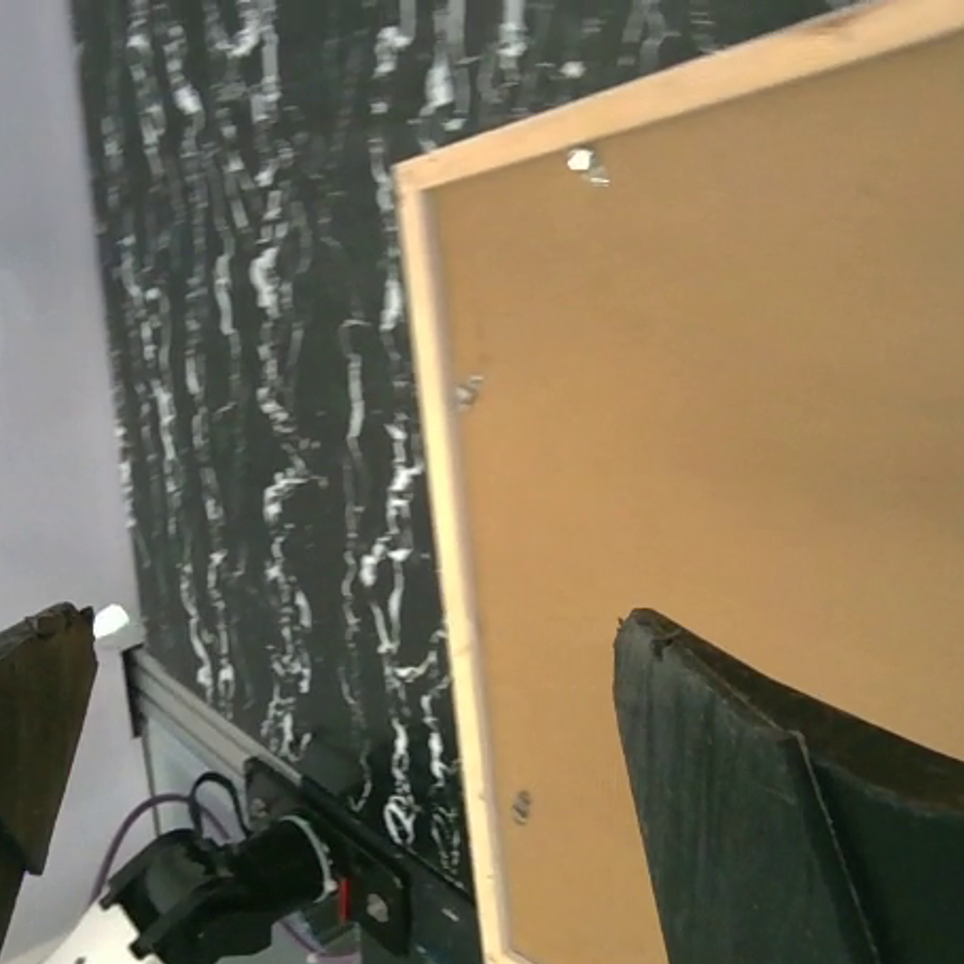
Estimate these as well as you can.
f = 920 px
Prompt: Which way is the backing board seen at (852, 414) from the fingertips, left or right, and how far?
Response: 16.2 centimetres to the right

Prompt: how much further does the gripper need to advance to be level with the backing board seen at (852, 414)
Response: 13.8 centimetres

